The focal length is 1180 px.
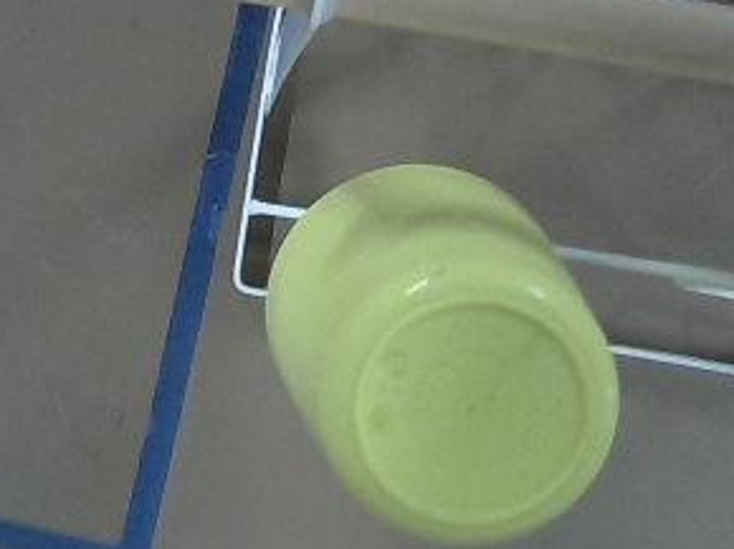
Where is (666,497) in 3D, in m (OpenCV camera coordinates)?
(0.095, 0.071, 0.395)

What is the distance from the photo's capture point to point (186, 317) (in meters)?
0.374

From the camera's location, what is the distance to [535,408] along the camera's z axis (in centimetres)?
22.4

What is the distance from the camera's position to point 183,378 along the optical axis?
1.229 feet

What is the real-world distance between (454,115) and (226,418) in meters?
0.121

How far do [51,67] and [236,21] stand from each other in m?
0.061

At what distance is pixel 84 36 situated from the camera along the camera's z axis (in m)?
0.367

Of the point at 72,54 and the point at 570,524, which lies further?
the point at 570,524

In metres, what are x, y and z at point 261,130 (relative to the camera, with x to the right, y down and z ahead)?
(-0.033, -0.045, 0.368)

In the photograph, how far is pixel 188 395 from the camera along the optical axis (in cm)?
37.5

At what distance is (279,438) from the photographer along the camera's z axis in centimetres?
37.9

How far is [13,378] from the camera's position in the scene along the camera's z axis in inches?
14.48

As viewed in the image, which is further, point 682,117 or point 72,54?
point 682,117

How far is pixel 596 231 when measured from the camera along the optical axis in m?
0.388

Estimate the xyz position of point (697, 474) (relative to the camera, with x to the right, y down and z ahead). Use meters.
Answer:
(0.104, 0.064, 0.396)

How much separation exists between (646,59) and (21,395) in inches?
9.26

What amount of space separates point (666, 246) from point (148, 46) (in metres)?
0.178

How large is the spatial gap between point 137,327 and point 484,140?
0.414 ft

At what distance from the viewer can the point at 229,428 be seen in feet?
1.237

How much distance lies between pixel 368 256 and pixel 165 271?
151mm
